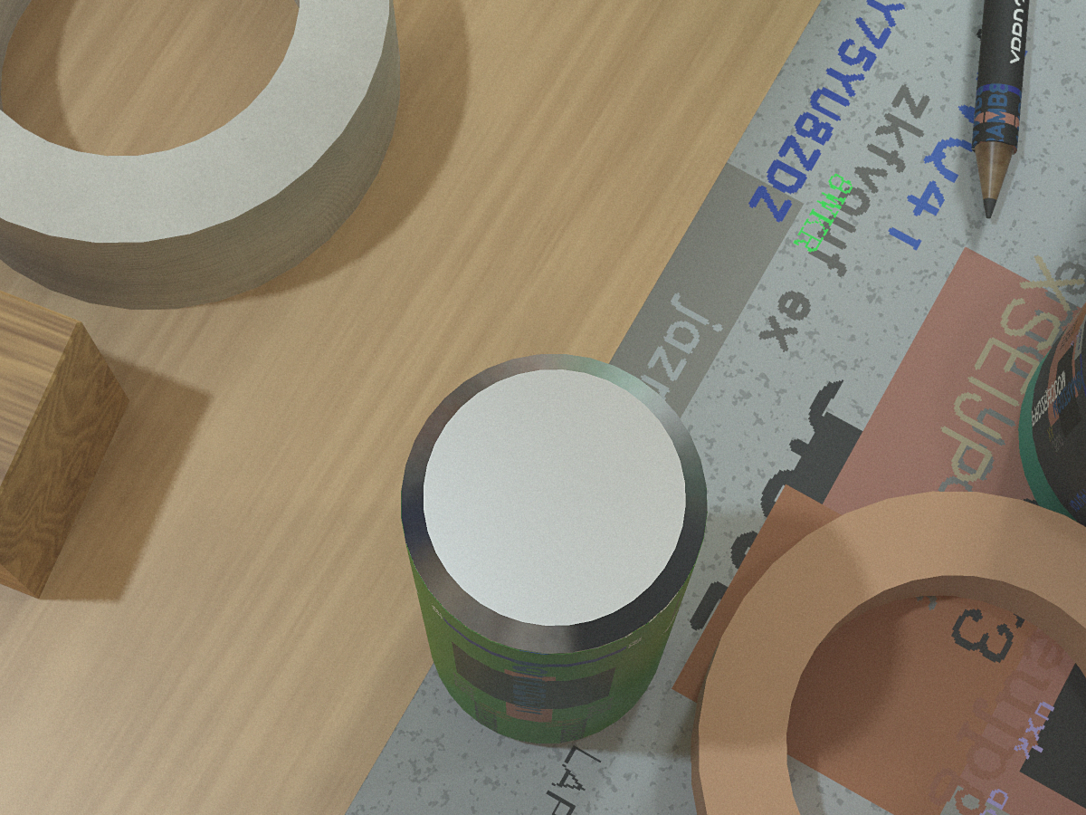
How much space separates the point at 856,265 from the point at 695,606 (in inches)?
3.55

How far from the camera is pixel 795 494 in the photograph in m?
0.543

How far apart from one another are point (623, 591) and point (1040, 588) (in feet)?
0.483

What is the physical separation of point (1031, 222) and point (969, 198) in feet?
0.051

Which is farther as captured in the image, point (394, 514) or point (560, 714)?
point (394, 514)

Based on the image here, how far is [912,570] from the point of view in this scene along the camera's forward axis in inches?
20.26

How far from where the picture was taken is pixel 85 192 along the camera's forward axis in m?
0.510

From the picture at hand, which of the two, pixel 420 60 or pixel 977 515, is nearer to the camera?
pixel 977 515

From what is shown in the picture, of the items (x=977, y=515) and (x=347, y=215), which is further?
(x=347, y=215)

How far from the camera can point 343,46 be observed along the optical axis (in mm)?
519

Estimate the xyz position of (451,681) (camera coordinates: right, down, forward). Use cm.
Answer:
(-1.9, 5.8, 49.8)

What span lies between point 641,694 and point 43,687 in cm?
13.4

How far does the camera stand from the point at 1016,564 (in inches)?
20.28

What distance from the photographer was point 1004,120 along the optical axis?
21.90 inches

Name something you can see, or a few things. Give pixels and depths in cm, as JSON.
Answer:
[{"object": "can", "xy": [551, 541], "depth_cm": 40.3}]

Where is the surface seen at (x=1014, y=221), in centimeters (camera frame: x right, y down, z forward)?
(11.2, -4.4, 56.1)

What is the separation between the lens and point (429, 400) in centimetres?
54.8

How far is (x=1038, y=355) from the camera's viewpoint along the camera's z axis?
55.3 cm
